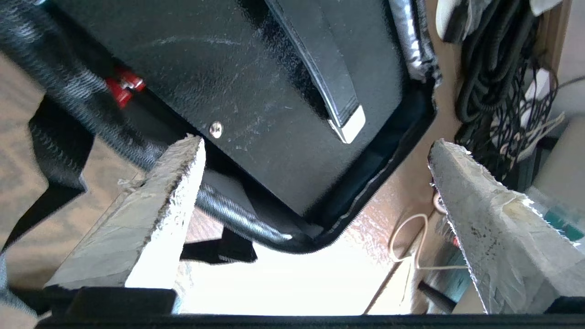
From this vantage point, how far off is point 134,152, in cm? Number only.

13.1

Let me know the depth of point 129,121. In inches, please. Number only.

4.9

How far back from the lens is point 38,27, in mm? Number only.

98

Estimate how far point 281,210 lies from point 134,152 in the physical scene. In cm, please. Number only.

12.2

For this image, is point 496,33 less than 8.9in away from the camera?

No

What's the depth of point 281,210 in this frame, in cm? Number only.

22.8

